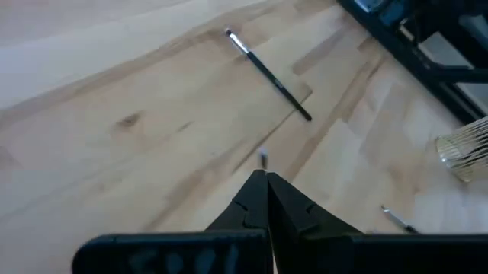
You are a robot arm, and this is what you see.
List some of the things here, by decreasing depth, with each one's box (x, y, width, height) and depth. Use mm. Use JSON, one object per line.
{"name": "black metal frame", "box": [338, 0, 150, 123], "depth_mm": 460}
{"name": "wire mesh cup", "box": [435, 117, 53, 66], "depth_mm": 371}
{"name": "black paintbrush", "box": [225, 28, 87, 93], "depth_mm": 286}

